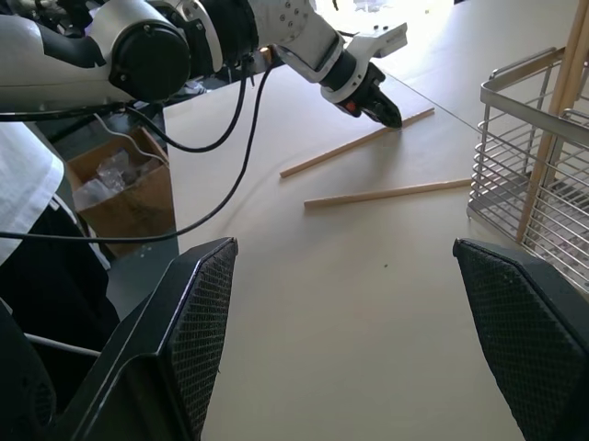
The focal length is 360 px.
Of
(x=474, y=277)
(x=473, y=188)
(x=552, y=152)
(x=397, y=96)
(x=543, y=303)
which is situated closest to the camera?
(x=543, y=303)

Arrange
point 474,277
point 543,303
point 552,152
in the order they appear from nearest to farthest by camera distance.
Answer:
point 543,303 → point 474,277 → point 552,152

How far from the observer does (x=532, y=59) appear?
0.279 metres

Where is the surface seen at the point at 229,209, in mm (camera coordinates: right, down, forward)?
(-74, -13, 449)

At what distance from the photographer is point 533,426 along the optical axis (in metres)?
0.067

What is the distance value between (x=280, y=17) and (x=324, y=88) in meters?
0.116

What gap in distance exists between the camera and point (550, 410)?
0.207ft

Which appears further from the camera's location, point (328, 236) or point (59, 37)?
point (328, 236)

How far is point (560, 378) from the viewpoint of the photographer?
0.061 m

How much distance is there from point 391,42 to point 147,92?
0.956ft

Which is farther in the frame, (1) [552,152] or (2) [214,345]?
(1) [552,152]

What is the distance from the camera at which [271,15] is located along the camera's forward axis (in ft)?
1.107

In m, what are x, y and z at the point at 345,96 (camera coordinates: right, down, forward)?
(0.067, -0.149, 0.435)

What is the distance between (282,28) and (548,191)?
27.2 centimetres

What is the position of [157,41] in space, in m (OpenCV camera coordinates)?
(-0.099, -0.135, 0.270)

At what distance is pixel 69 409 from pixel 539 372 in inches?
3.12

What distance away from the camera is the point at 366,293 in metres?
0.319

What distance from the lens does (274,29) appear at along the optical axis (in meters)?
0.348

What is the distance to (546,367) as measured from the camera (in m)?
0.064

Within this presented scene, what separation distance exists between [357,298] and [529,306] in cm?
25.6

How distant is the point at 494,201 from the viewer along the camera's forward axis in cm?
34.0

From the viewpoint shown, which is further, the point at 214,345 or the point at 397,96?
the point at 397,96

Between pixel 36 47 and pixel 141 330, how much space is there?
280mm
